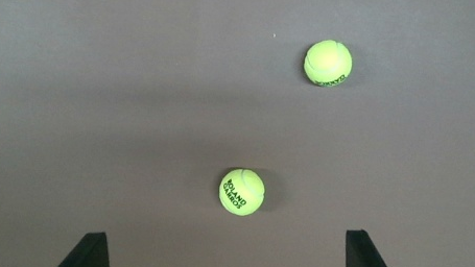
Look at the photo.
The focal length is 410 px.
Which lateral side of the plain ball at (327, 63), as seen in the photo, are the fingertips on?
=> left
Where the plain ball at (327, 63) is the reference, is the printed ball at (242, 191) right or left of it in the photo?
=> left
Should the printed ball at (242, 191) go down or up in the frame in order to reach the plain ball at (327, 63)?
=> up
